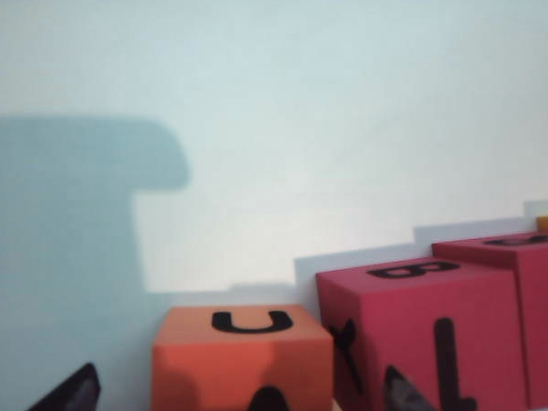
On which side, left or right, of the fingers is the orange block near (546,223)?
right
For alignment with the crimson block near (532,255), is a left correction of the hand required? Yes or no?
no
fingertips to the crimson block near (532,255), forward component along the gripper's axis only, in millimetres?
41 millimetres
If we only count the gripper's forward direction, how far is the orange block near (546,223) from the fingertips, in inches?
3.6 inches
